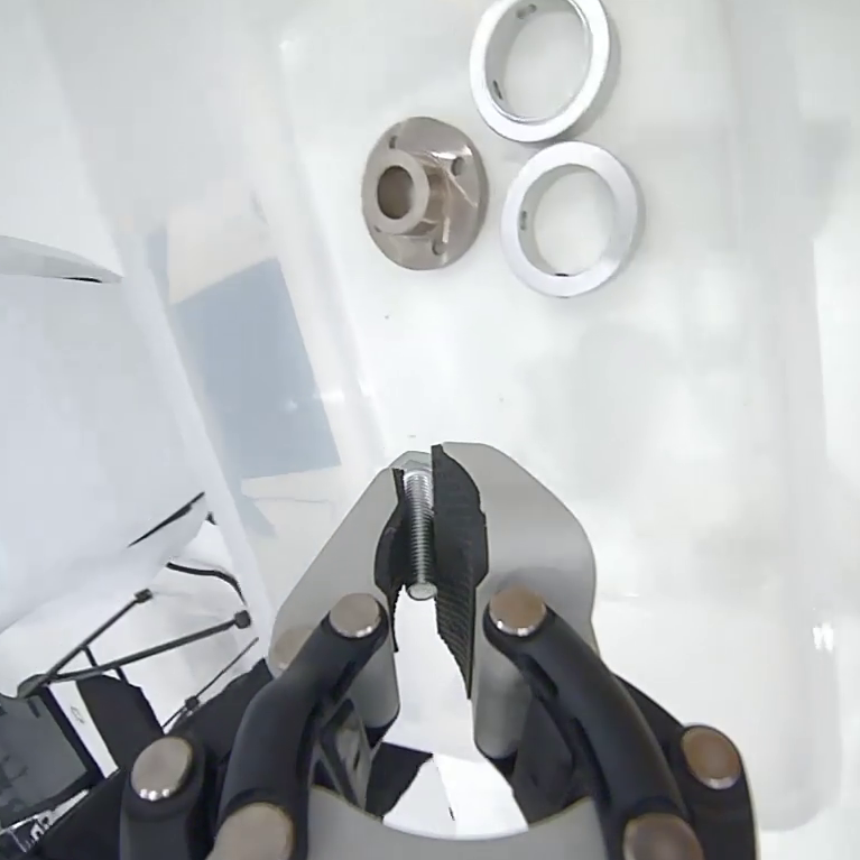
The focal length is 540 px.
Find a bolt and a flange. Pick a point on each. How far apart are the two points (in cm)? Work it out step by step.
Bolt: at (417, 541), depth ≈ 12.4 cm
Flange: at (424, 191), depth ≈ 19.3 cm
Offset across the image ≈ 12.0 cm
Depth offset = 19.3 - 12.4 = 6.9 cm
Distance = √(offset across the image² + depth offset²) = √(12.0² + 6.9²) = 13.8 cm
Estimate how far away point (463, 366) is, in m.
0.237
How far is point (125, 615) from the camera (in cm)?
209.6
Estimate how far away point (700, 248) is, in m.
0.178
